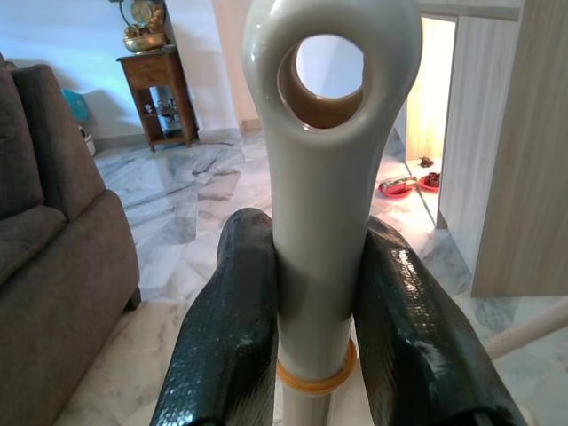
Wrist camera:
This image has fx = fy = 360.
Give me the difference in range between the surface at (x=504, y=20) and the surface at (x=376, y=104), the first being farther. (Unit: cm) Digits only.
71.5

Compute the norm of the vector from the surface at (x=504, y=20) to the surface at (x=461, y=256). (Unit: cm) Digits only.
64.7

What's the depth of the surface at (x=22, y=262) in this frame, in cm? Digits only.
78.0

